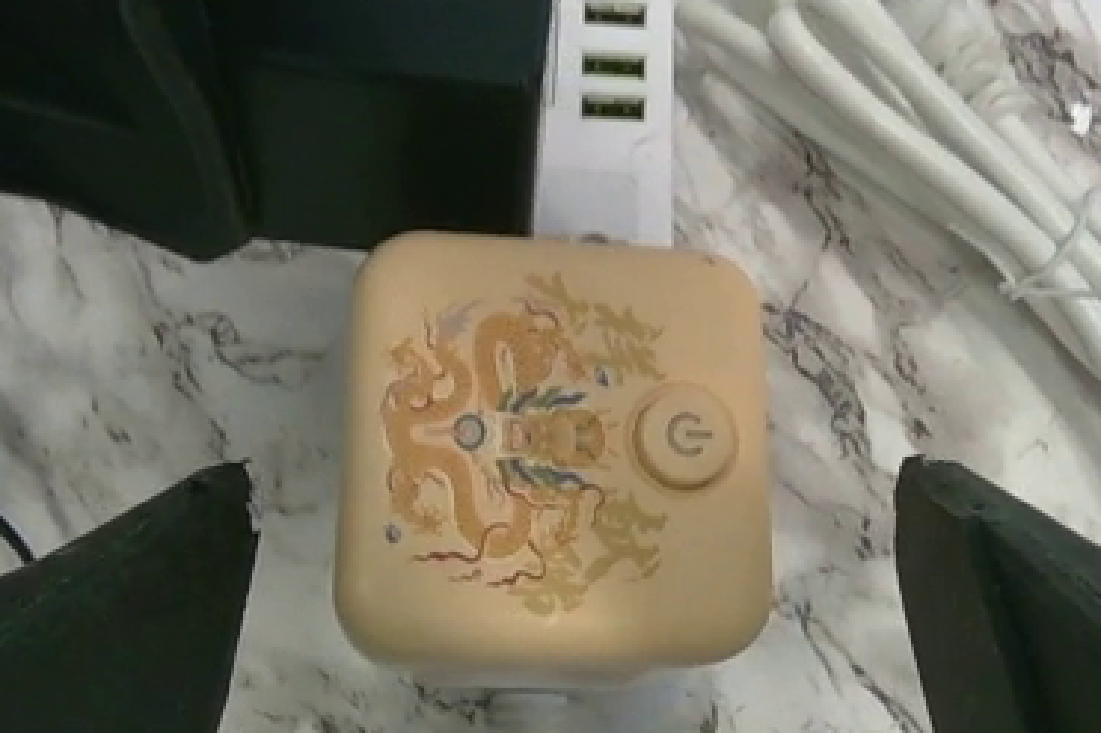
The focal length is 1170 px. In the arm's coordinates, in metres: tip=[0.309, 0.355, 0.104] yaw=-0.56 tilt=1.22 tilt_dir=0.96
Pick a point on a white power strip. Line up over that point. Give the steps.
White power strip: at (603, 185)
Spot straight below the gripper: (577, 496)
Error right in the picture ≈ 0.009 m
Error up in the picture ≈ 0.074 m
Picture right, in the arm's axes = (cos(yaw), sin(yaw)) = (cos(-0.56), sin(-0.56)) = (0.847, -0.531)
Picture up, in the arm's axes = (-sin(yaw), cos(yaw)) = (0.531, 0.847)
Move = error right × picture right + error up × picture up = 0.009 × (0.847, -0.531) + 0.074 × (0.531, 0.847) = (0.047, 0.058) m
Target = tip + move = (0.309, 0.355) + (0.047, 0.058) = (0.356, 0.413) m
Distance to move = √(0.047² + 0.058²) = 0.075 m
Lined up already (within 0.02 m)? 0.075 ≥ 0.02, so no
